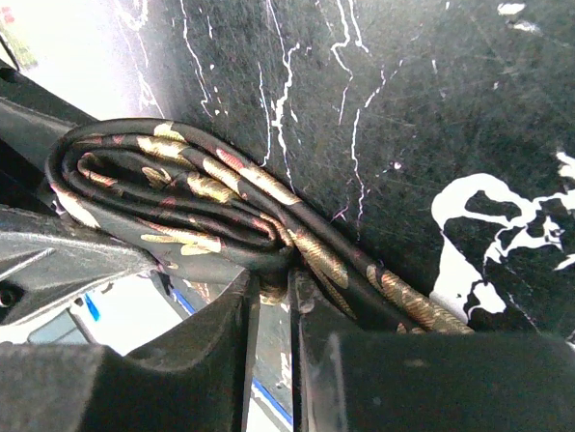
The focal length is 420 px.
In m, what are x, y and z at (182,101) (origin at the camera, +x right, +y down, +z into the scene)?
(-0.040, -0.043, 0.160)

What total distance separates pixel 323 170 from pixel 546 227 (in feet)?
0.19

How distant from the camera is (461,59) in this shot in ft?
0.23

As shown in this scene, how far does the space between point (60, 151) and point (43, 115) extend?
1.9 cm

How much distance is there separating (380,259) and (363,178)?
26 mm

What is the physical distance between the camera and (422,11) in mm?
70

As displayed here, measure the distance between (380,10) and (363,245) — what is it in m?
0.06

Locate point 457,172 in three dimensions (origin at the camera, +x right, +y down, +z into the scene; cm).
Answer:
(3.3, -0.8, 8.1)

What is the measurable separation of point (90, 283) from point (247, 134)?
0.09 meters

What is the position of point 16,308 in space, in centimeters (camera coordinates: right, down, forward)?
(-11.3, 3.9, 17.4)

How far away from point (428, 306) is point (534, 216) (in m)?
0.04

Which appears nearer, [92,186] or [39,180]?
[92,186]

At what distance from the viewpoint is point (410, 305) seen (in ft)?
0.35

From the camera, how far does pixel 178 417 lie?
5.4cm

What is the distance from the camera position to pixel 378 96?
8.6cm

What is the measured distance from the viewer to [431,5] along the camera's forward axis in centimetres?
6.8

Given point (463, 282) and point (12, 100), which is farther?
point (12, 100)

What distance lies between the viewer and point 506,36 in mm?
62

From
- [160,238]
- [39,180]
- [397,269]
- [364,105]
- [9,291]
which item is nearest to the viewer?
[364,105]

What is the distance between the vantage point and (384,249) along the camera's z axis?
4.41 inches

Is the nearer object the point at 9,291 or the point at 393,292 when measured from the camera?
the point at 393,292

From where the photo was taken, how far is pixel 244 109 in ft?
0.42

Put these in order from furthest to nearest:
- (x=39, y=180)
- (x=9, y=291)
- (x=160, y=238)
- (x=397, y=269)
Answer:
(x=39, y=180) → (x=9, y=291) → (x=160, y=238) → (x=397, y=269)
